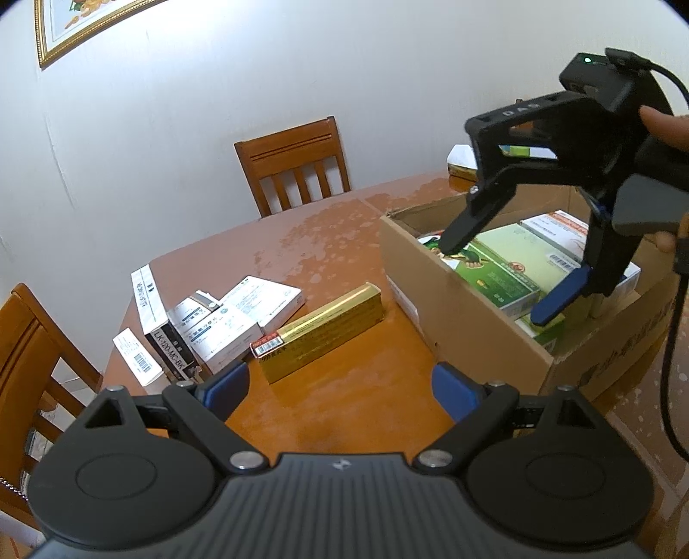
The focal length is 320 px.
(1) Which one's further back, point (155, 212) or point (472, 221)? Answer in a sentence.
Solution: In terms of distance to the camera, between point (155, 212) and point (472, 221) the larger belongs to point (155, 212).
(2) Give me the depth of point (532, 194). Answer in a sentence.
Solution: The z-distance from the camera to point (532, 194) is 33 cm.
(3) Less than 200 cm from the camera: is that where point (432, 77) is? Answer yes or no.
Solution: yes
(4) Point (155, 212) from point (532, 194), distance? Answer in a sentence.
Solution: In the real scene, point (155, 212) and point (532, 194) are separated by 121 cm, point to point.
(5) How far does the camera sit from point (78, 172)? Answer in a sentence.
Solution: The distance from the camera to point (78, 172) is 87 cm.
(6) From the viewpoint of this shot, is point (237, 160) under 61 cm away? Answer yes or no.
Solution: no
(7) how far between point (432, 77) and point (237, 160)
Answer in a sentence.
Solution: Going straight from point (432, 77) to point (237, 160) covers 86 cm.
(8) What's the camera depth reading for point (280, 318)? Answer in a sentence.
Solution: The distance between the lens and point (280, 318) is 35 cm.
